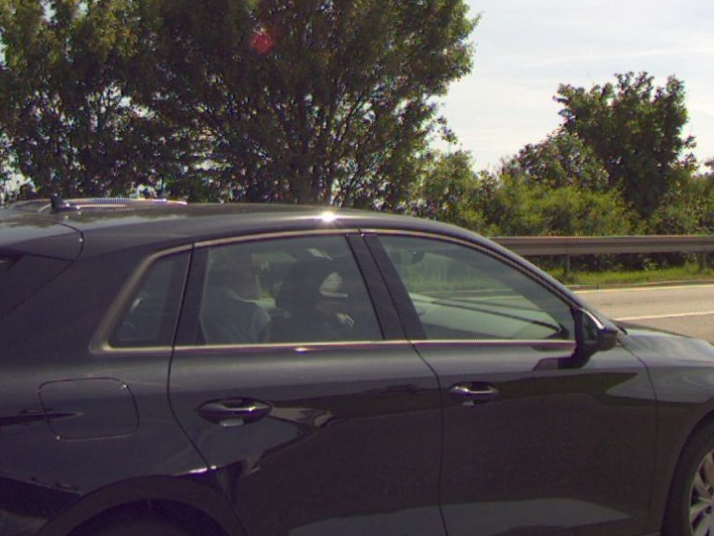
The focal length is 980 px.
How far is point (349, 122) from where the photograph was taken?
19512mm

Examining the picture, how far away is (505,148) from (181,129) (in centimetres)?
900

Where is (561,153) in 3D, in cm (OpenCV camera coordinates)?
(478, -267, 2467)

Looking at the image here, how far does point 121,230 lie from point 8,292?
57 centimetres

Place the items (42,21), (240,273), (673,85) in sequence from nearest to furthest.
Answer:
(240,273)
(42,21)
(673,85)

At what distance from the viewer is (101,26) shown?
1468 centimetres

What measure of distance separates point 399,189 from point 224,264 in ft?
57.0

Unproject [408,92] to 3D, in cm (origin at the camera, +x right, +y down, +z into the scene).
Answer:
(105, -363, 2152)

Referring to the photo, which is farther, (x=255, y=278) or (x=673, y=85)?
(x=673, y=85)

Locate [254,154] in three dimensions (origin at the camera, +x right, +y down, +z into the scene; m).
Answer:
(-1.89, -1.99, 17.81)

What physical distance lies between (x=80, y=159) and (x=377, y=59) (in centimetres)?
623

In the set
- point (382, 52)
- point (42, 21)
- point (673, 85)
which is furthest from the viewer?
point (673, 85)

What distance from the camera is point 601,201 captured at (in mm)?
23615

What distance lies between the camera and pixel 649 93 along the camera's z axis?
26087 millimetres

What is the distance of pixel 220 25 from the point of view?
16319mm

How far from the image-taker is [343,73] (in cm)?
1848

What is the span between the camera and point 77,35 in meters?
14.8

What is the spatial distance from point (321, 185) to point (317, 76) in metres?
1.97

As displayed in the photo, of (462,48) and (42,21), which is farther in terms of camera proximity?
(462,48)

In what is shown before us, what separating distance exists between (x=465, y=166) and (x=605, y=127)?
17.0 ft

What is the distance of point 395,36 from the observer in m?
18.9

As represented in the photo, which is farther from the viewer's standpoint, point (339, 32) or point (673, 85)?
point (673, 85)

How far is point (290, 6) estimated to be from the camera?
17820 mm
